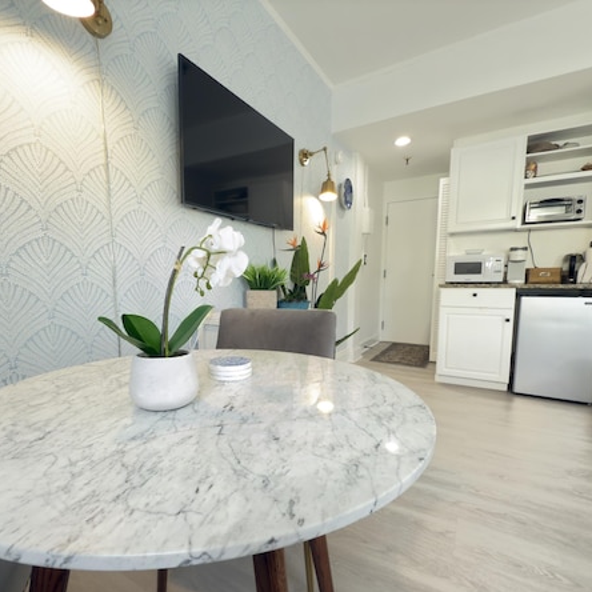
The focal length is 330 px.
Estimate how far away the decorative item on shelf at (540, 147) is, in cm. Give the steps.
Endpoints: (526, 150), (559, 146)
Actual size ≈ 29.4 cm
Size in the image = √((559 - 526)² + (150 - 146)²) = 33 px
Distance from the camera = focal length · actual size / size in the image = 330 · 29.4 / 33 = 294.0 cm
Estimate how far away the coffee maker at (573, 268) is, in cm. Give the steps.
Endpoints: (572, 253), (572, 283)
Actual size ≈ 26.1 cm
Size in the image = 283 - 253 = 30 px
Distance from the camera = focal length · actual size / size in the image = 330 · 26.1 / 30 = 287.1 cm
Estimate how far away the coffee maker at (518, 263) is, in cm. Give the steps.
Endpoints: (518, 246), (514, 284)
Actual size ≈ 33.7 cm
Size in the image = √((518 - 514)² + (284 - 246)²) = 38 px
Distance from the camera = focal length · actual size / size in the image = 330 · 33.7 / 38 = 292.7 cm
